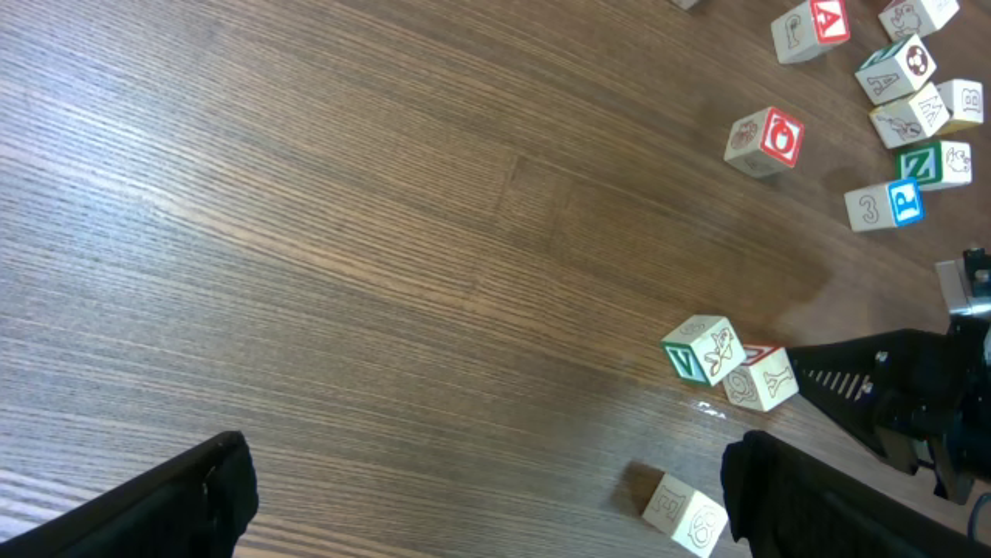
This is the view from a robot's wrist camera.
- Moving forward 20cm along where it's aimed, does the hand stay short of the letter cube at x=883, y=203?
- Yes
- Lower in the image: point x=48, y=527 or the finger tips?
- Point x=48, y=527
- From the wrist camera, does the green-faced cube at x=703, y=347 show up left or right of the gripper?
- Right
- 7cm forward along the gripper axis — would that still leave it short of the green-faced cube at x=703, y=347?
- Yes
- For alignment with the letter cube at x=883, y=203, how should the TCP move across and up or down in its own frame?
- Right 26.5cm, down 3.0cm
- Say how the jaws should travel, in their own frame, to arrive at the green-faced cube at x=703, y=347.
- Right 11.9cm, down 8.7cm, forward 16.9cm
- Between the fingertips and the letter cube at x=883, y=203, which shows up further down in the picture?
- The fingertips
